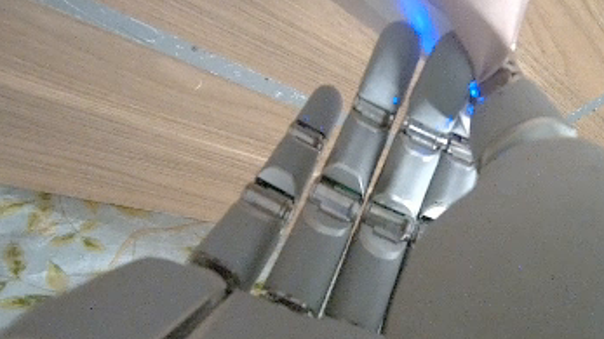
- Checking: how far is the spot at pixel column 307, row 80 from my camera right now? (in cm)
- 33.9cm
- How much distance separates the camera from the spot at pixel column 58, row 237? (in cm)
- 45.0cm
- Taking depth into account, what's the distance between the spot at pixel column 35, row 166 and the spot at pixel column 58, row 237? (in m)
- 0.068m
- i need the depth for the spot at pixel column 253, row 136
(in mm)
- 400mm
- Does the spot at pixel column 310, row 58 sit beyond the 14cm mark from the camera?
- Yes
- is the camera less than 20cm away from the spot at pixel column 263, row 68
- No
